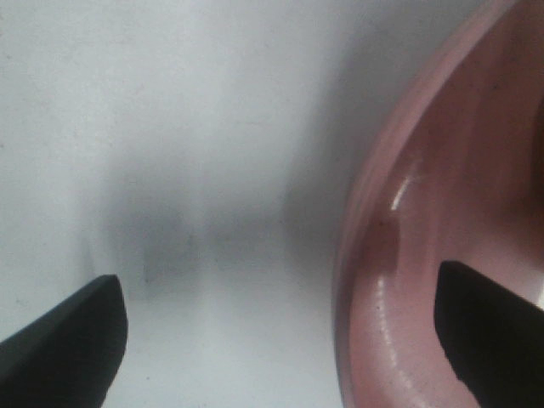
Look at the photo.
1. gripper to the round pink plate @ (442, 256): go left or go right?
Right
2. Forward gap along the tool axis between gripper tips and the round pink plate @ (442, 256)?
~0.5 inches
